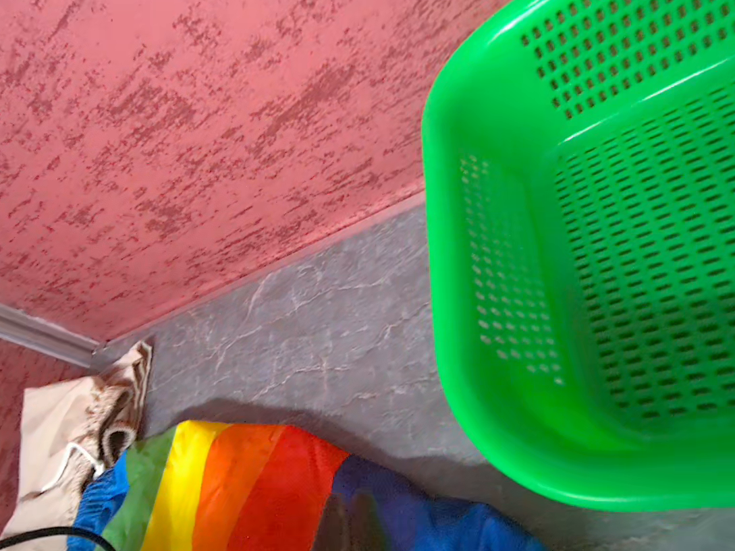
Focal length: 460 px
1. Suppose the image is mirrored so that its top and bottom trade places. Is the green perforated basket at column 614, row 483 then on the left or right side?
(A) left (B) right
B
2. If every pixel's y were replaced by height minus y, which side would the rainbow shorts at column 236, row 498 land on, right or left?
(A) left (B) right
A
